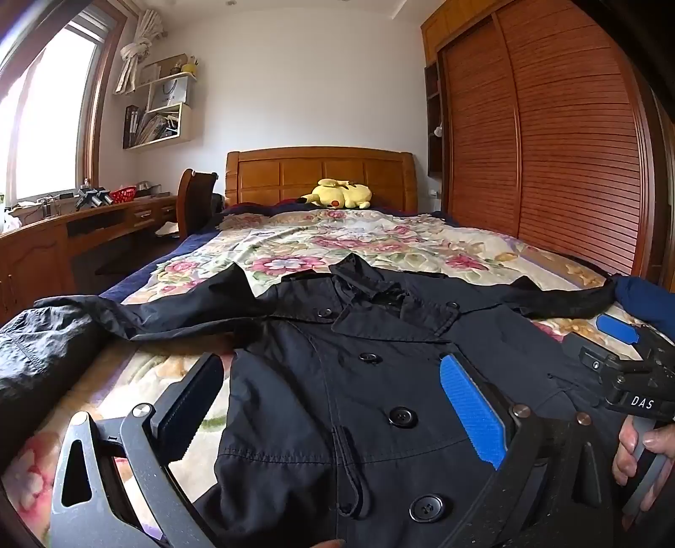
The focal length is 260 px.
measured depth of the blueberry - Blueberry not visible.
range to the yellow plush toy - 1.57 m.
wooden headboard position in the image - (321, 173)
black double-breasted coat (x, y) - (380, 405)
